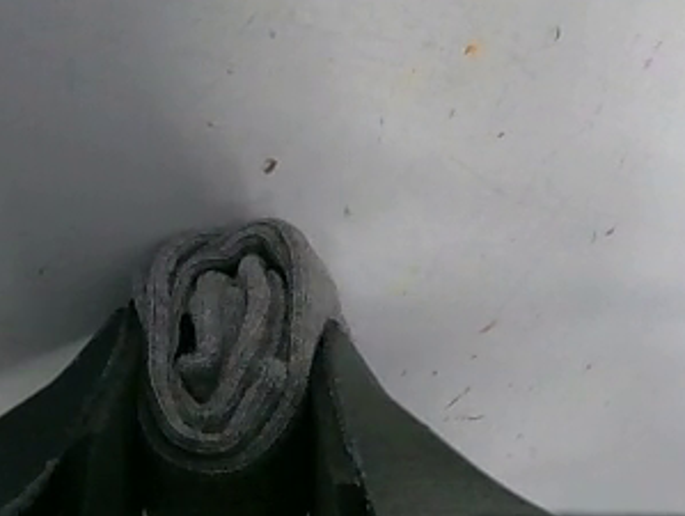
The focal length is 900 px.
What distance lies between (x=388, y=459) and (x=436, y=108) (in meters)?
0.094

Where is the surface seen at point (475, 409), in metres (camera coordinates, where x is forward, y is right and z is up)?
(0.264, 0.038, -0.044)

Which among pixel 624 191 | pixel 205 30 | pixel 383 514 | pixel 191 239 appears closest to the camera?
pixel 383 514

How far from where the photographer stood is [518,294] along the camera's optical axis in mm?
234

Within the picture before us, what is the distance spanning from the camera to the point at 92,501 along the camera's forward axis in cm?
8.5

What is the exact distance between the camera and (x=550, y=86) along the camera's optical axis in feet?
0.605

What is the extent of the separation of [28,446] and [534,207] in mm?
149

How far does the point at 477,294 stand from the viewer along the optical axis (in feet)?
0.726

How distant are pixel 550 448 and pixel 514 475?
0.016 m

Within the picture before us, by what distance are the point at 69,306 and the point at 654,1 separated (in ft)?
0.429

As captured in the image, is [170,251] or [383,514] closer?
[383,514]

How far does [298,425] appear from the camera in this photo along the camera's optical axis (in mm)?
133

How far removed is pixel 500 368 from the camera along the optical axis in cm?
25.6

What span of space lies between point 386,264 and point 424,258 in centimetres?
1.2

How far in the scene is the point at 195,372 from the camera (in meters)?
0.136

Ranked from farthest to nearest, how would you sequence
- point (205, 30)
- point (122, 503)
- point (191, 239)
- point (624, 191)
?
point (624, 191) → point (191, 239) → point (205, 30) → point (122, 503)

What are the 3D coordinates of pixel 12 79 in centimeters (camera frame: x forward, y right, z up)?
(11.3, -4.3, 2.3)

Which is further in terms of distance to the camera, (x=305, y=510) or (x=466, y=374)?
(x=466, y=374)

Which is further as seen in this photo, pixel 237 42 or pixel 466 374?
pixel 466 374

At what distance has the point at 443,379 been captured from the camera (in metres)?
0.240

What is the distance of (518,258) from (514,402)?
0.071 metres

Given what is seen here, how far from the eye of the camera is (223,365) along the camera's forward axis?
13.7 cm

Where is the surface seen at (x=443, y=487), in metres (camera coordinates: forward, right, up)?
(0.081, 0.009, -0.020)
